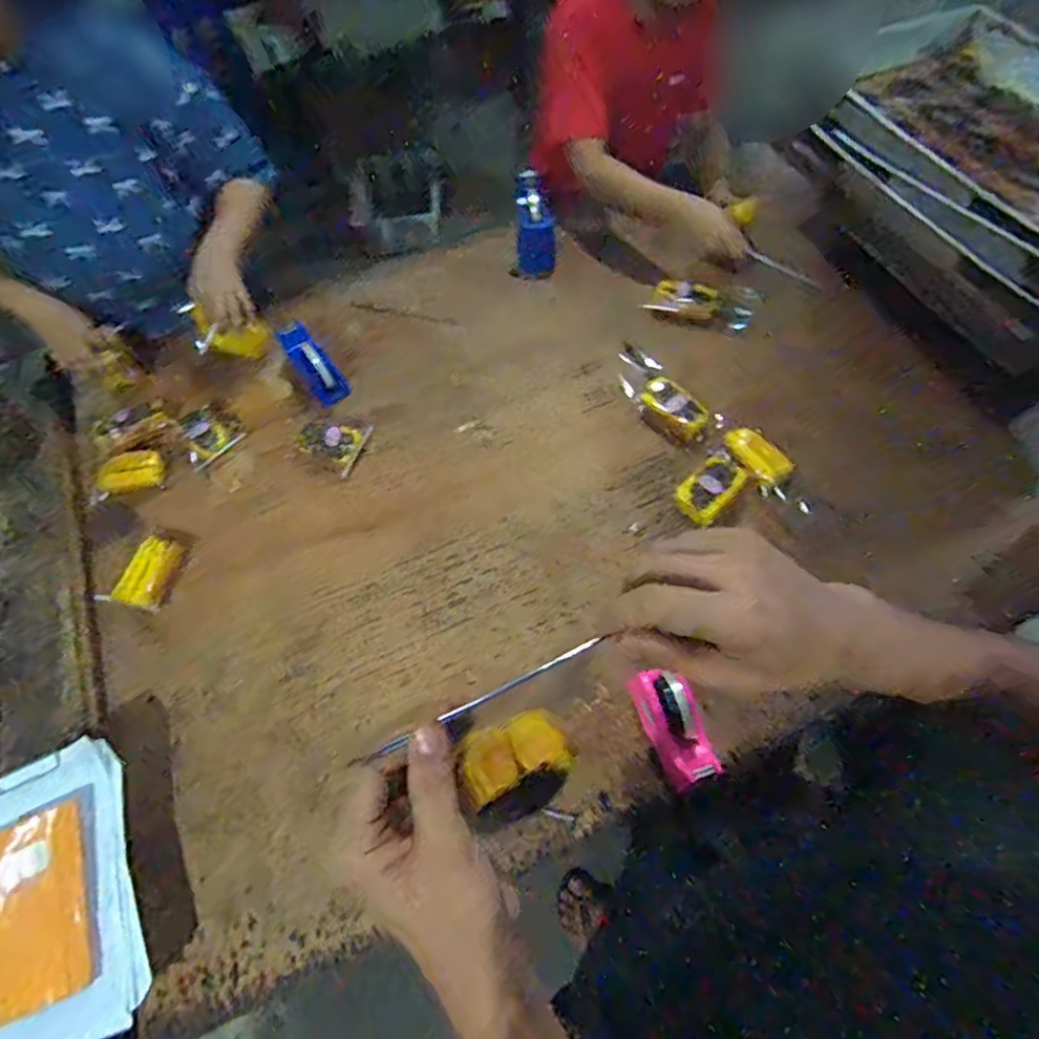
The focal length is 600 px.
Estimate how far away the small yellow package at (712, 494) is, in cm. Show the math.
Edge pixels: (736, 462), (686, 519)
Actual size ≈ 12.6 cm
Size in the image = √((736 − 686)² + (519 − 462)²) = 76 px
Depth = focal length × actual size / size in the image = 600 × 12.6 / 76 = 99.5 cm
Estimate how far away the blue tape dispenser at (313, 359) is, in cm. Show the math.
Edge pixels: (284, 327), (339, 402)
Actual size ≈ 17.8 cm
Size in the image = √((339 − 284)² + (402 − 327)²) = 93 px
Depth = focal length × actual size / size in the image = 600 × 17.8 / 93 = 114.8 cm
